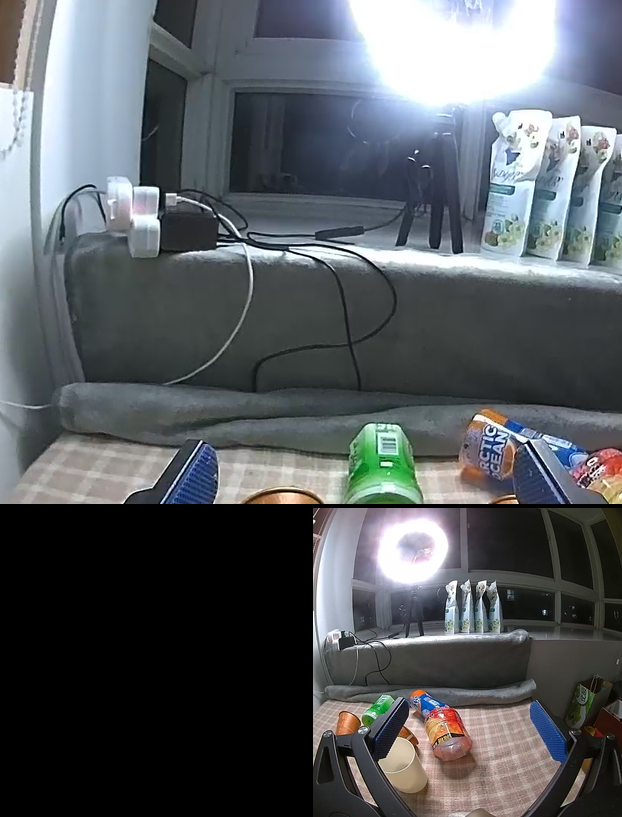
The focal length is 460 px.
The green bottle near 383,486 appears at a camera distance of 307 mm.
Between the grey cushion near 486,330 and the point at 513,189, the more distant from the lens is the point at 513,189.
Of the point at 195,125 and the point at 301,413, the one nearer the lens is the point at 301,413.
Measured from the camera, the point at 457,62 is 518 mm away.
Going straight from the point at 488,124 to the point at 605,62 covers 473 mm.
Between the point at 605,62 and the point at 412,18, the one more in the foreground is the point at 412,18.
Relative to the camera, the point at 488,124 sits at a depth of 1161 mm.
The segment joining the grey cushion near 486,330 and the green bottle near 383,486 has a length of 232 mm.
